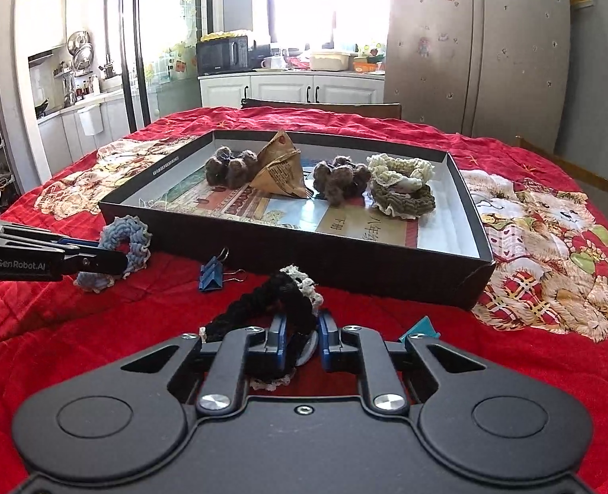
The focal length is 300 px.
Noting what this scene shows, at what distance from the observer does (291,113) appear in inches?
22.96

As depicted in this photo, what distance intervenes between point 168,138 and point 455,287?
53.6cm

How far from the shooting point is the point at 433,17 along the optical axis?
3.017 ft

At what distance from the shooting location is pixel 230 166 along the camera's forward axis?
29.5cm

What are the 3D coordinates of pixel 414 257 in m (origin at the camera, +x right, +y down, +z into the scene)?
(0.064, 0.006, 0.166)

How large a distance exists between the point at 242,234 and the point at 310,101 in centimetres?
176.6

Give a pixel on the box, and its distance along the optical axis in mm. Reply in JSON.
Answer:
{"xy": [344, 263], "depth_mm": 182}

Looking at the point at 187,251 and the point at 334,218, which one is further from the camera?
the point at 334,218

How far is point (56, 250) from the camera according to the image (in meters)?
0.128

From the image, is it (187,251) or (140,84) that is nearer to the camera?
(187,251)

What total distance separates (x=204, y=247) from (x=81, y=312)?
0.111 meters

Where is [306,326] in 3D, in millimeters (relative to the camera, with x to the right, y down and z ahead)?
(1, 37, 135)

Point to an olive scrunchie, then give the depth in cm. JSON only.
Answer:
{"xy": [401, 184], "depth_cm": 26.4}

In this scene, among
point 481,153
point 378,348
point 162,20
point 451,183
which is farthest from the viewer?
point 162,20

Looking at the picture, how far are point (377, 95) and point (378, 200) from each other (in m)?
1.584

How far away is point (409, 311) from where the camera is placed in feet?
0.584

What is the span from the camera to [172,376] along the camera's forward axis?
0.062 metres

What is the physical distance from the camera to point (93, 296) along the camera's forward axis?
18.5 cm

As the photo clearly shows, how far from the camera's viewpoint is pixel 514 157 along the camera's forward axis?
434 millimetres
